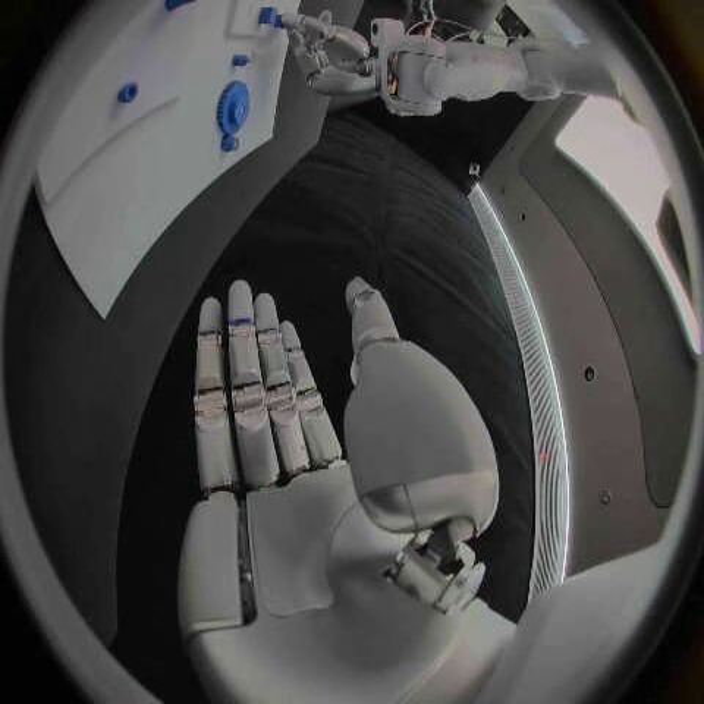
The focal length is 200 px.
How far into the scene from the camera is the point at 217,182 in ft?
0.67
